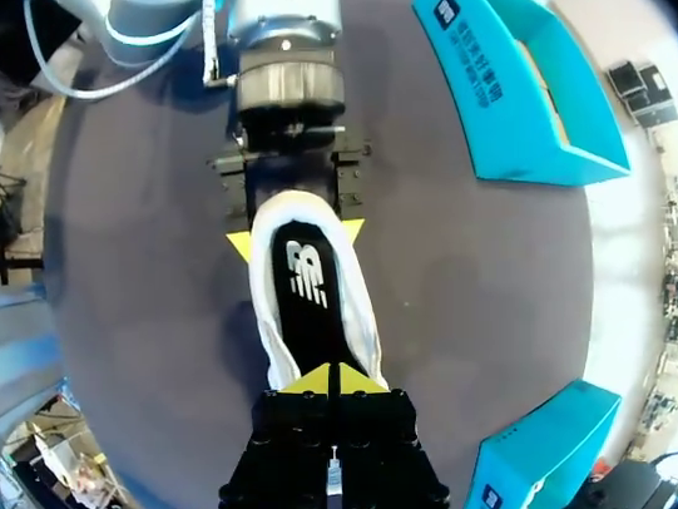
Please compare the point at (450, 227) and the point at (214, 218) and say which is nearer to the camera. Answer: the point at (214, 218)
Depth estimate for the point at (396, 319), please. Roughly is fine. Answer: 283 millimetres
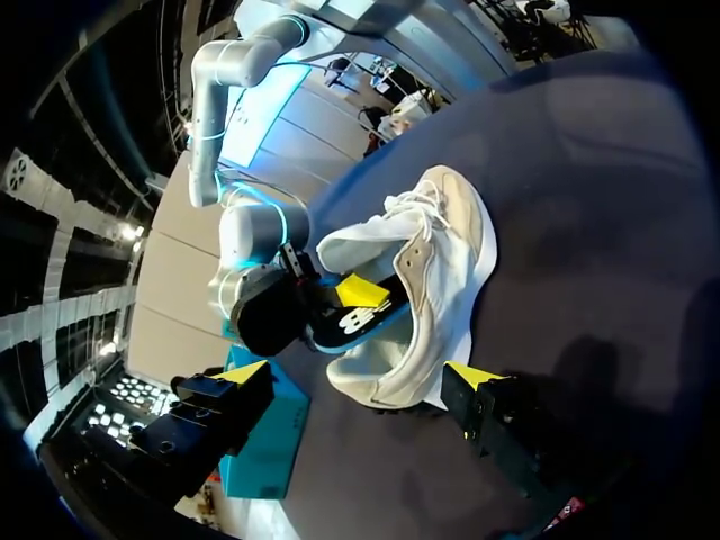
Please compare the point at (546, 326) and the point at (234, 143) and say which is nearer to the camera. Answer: the point at (546, 326)
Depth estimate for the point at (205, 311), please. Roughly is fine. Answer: 2011 millimetres
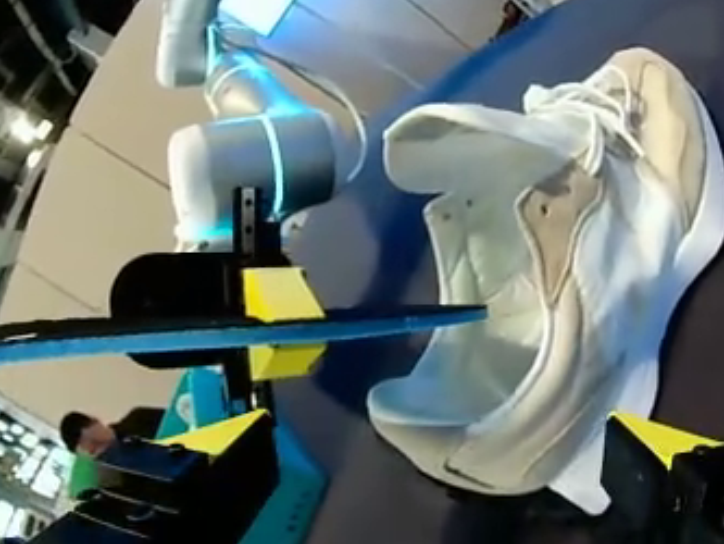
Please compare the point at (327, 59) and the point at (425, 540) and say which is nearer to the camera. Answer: the point at (425, 540)
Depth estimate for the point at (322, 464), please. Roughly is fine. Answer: 461 millimetres
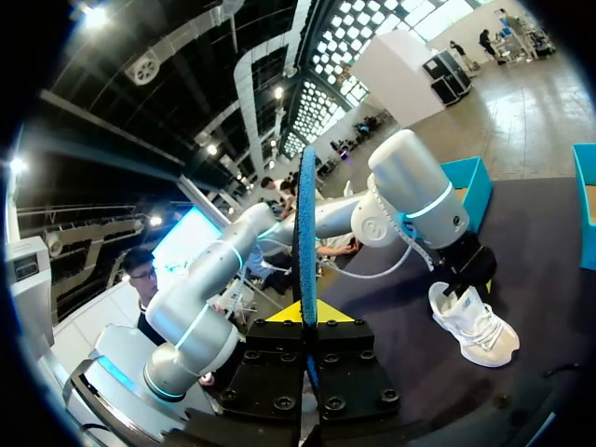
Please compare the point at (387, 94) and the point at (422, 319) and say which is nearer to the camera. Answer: the point at (422, 319)
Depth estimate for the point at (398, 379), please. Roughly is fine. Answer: 356 millimetres
